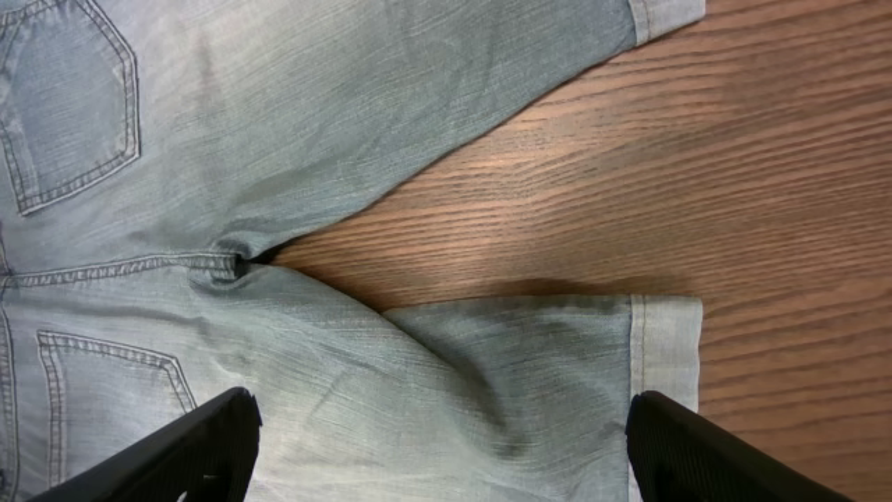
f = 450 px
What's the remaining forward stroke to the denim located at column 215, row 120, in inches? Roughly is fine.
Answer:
~9 in
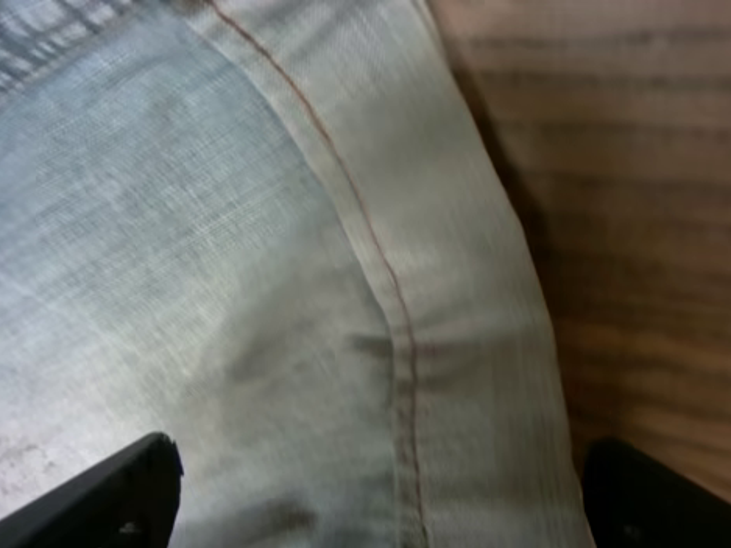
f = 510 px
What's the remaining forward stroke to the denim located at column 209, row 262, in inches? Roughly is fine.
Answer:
~2 in
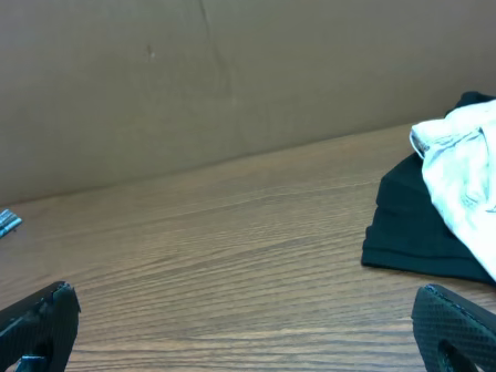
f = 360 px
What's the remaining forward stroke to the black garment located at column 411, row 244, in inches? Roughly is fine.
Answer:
~8 in
